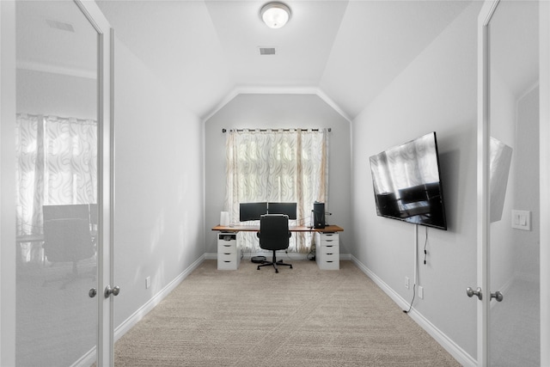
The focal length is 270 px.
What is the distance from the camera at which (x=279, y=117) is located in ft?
16.6

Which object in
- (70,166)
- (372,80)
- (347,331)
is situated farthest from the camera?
(372,80)

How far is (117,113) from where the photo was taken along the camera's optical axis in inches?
90.9

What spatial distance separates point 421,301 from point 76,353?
8.79ft

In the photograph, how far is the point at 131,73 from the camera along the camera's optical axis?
2.55m

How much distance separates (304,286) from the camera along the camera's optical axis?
3.64 metres

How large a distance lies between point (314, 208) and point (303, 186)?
590 mm

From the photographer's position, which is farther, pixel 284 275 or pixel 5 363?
pixel 284 275

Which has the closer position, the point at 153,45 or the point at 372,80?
the point at 153,45

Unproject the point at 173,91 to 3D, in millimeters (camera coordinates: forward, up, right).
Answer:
(3578, 1220, -1351)

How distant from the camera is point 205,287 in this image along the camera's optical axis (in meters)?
3.61

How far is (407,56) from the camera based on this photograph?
2.69m

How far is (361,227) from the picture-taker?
4469 mm

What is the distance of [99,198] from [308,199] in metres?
4.04

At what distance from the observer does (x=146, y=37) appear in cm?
248

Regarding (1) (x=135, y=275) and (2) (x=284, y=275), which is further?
(2) (x=284, y=275)

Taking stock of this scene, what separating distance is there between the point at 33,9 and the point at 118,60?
161cm

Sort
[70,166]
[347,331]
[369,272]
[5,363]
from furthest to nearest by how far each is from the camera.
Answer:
[369,272], [347,331], [70,166], [5,363]

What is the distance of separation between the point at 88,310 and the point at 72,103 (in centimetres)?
84

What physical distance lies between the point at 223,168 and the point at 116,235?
2.92 metres

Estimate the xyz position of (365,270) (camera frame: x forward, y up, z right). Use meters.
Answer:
(4.19, -1.35, 1.41)

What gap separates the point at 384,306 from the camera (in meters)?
2.99

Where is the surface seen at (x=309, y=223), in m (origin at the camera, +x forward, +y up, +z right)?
(4.91, -0.74, 0.63)
